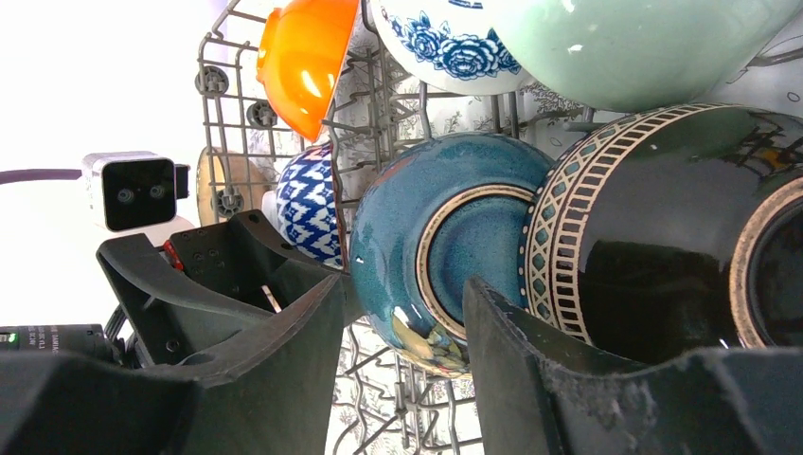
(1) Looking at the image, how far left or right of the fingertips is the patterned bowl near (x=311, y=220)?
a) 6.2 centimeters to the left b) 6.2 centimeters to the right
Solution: a) 6.2 centimeters to the left
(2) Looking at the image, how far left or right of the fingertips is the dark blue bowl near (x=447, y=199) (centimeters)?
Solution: 1.7 centimeters to the right
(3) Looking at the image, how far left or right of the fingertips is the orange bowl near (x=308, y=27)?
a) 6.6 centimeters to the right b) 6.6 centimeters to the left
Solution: b) 6.6 centimeters to the left
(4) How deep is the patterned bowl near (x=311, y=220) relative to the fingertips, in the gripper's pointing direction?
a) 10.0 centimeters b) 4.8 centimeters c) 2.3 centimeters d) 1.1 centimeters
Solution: a) 10.0 centimeters
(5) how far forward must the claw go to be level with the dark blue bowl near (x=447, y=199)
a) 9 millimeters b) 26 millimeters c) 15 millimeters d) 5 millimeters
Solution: b) 26 millimeters
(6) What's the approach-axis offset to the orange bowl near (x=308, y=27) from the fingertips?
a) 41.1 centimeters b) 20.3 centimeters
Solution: b) 20.3 centimeters
